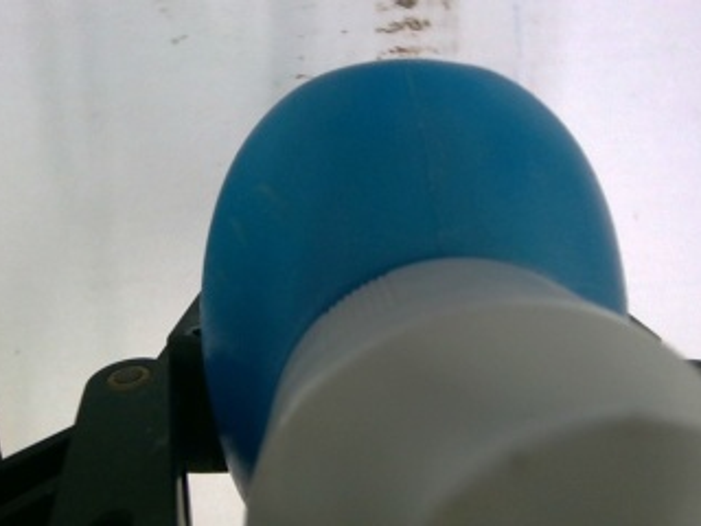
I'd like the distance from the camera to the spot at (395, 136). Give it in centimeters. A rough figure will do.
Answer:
9 centimeters
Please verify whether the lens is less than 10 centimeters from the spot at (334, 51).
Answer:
no
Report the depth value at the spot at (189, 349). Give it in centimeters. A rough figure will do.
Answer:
10 centimeters
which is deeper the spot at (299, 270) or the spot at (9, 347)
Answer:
the spot at (9, 347)
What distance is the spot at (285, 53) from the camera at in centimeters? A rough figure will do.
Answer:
24 centimeters
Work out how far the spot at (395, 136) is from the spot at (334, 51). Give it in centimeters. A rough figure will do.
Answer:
18 centimeters
